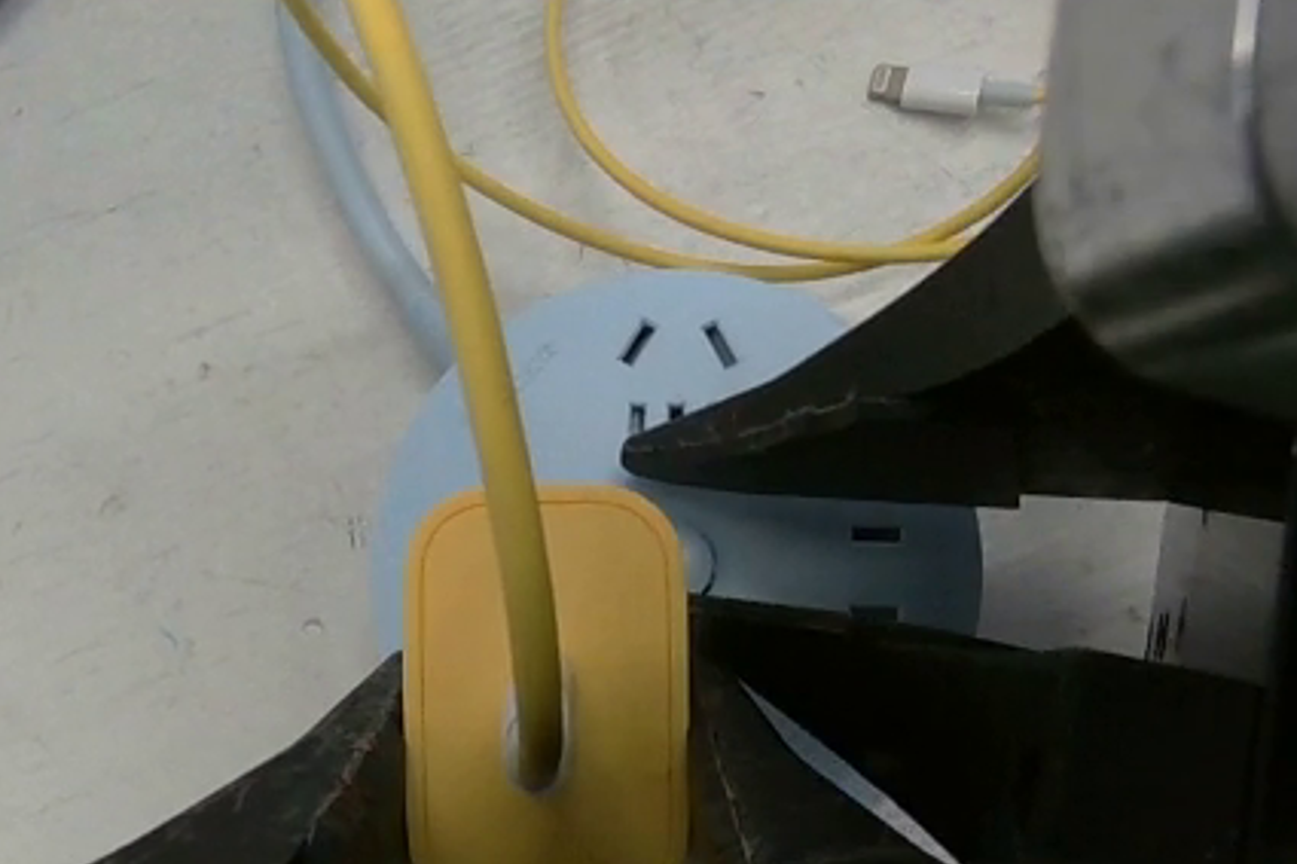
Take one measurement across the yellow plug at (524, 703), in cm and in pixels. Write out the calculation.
Physical span: about 2.9 cm
Endpoints: (407, 703), (688, 703)
Apparent span = 688 - 407 = 281 px
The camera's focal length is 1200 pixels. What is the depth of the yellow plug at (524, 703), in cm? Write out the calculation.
Distance = focal length * physical span / apparent span = 1200 * 2.9 / 281 = 12.4 cm
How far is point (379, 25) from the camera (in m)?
0.097
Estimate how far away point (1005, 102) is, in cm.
22.5
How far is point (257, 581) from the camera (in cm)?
22.9
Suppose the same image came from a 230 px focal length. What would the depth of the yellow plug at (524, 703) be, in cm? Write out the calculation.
Distance = focal length * physical span / apparent span = 230 * 2.9 / 281 = 2.4 cm
